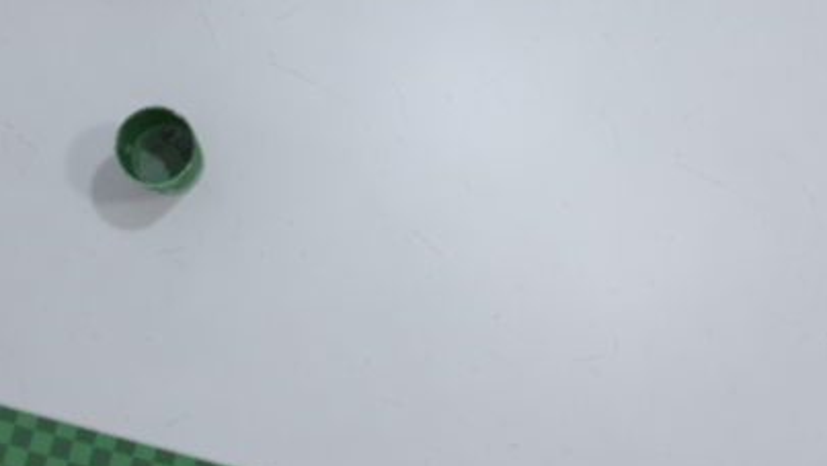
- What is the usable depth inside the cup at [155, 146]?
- 65 mm
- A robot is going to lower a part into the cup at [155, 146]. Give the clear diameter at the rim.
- 47 mm
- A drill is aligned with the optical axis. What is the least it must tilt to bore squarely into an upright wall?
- 84 deg
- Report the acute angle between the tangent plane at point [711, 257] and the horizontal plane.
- 0 deg
